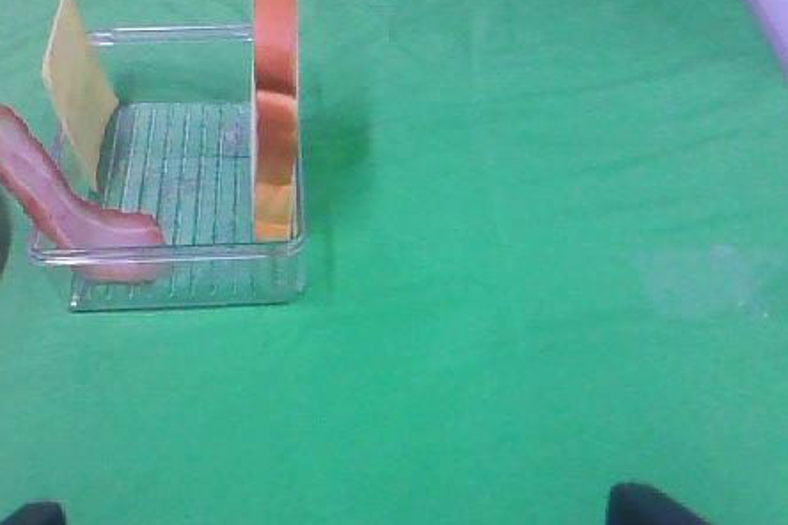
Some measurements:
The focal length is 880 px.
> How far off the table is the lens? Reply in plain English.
It's 34.8 centimetres up.
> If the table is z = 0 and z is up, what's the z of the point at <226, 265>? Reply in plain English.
Its height is 2.2 centimetres.
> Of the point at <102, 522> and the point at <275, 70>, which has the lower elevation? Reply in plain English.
The point at <102, 522> is lower.
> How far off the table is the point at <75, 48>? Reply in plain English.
It's 5.6 centimetres up.
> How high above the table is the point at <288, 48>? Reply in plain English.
It's 11.2 centimetres up.
